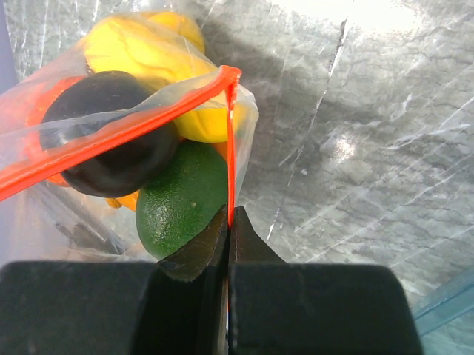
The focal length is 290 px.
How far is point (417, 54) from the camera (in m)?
0.17
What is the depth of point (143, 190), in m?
0.18
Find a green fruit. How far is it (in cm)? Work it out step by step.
Position in the image: (176, 205)
Opposite edges: (142, 243), (219, 155)
Span in pixels = √((219 − 142)² + (243 − 155)²) = 117 px
Physical span ≈ 7.3 cm
Depth = focal length × physical span ÷ span in pixels = 290 × 7.3 ÷ 117 = 18.1 cm
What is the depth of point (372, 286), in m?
0.03
